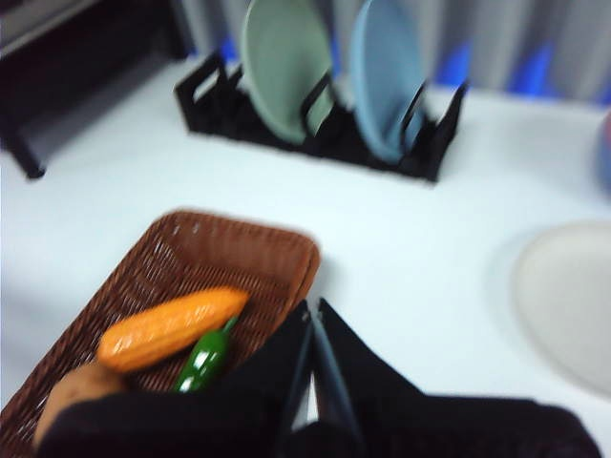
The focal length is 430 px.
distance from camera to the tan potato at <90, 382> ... 34.4 centimeters
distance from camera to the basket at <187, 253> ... 48.7 centimeters
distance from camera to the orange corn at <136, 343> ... 38.1 centimeters
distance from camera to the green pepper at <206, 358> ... 36.9 centimeters
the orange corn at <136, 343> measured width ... 4.5 centimeters
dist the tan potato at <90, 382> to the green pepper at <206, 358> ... 9.0 centimeters
